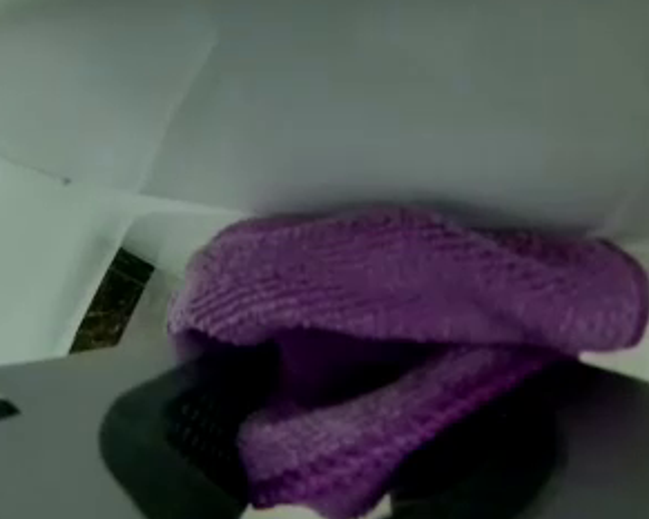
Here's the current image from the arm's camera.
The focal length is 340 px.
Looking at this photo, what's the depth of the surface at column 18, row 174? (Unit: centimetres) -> about 35.6 cm
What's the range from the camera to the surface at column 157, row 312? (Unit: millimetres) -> about 573 mm
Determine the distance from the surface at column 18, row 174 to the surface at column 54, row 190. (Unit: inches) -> about 2.3 in
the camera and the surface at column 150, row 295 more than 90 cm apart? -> no
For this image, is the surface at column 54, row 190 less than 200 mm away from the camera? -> no
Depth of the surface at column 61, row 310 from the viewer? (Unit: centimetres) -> about 47.0 cm
